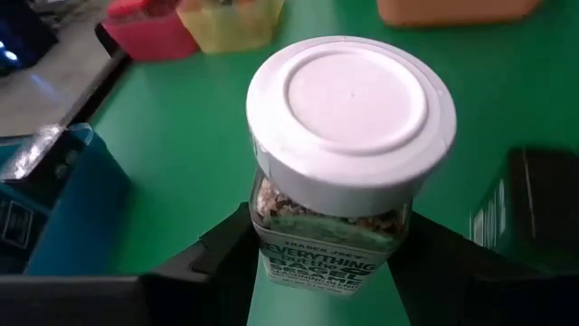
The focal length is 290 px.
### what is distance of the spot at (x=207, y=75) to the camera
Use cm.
The spot at (x=207, y=75) sits about 41.6 centimetres away.

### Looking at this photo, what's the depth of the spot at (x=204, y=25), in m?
I'd estimate 0.410 metres.

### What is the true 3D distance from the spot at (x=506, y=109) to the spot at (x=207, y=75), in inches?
Around 14.2 inches.

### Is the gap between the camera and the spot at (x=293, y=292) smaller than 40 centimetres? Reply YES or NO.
YES.

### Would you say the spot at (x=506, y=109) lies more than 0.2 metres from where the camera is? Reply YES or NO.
YES.

